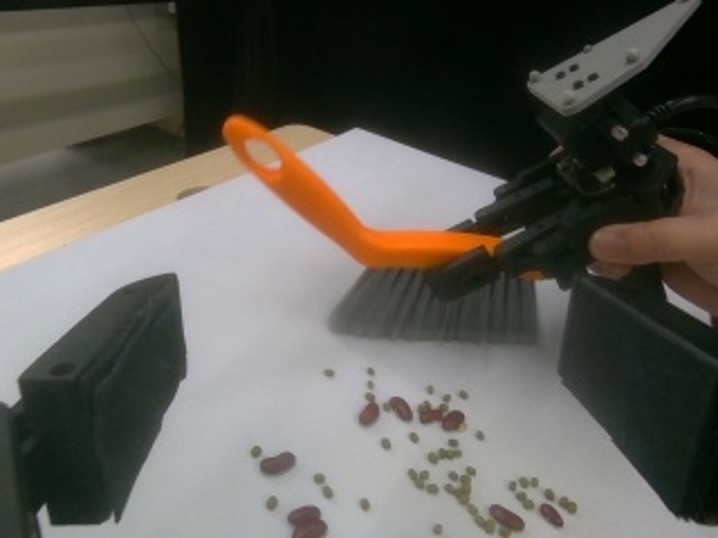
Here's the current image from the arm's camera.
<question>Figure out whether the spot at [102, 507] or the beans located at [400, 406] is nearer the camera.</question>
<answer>The spot at [102, 507].</answer>
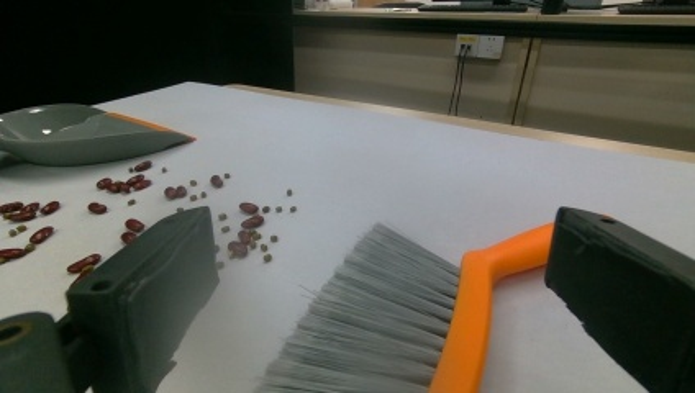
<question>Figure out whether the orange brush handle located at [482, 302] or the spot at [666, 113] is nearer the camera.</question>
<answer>The orange brush handle located at [482, 302].</answer>
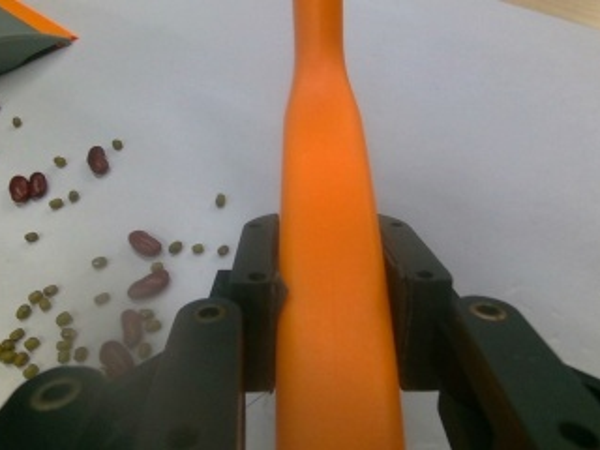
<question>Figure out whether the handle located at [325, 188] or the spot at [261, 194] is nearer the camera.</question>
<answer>The handle located at [325, 188].</answer>
